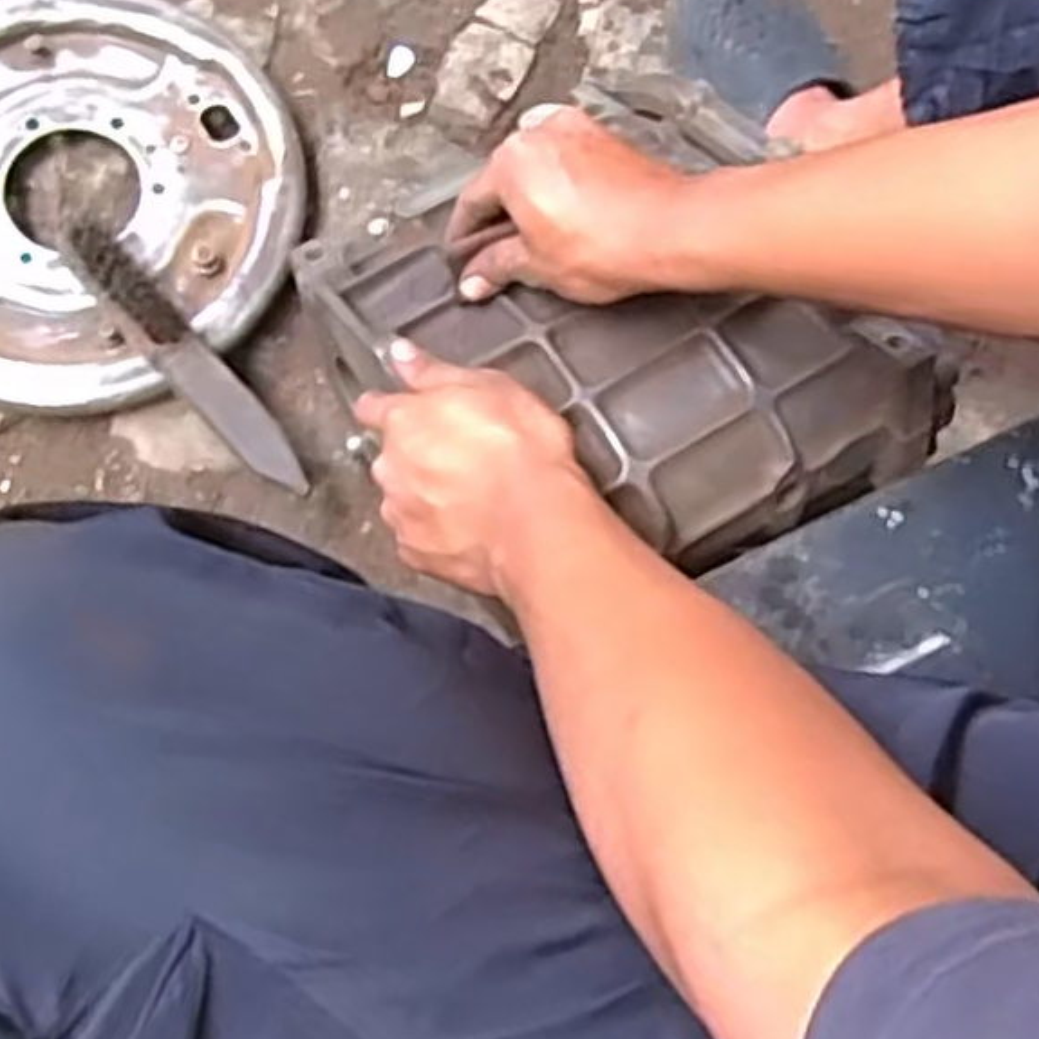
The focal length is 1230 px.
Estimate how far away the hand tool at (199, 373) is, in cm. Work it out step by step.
Edge pixels: (65, 224), (306, 493)
True size parallel to the image plane ≈ 22.4 cm
Apparent size = √((306 − 65)² + (493 − 224)²) = 361 px
Depth = focal length × true size ÷ apparent size = 1230 × 22.4 ÷ 361 = 76.3 cm
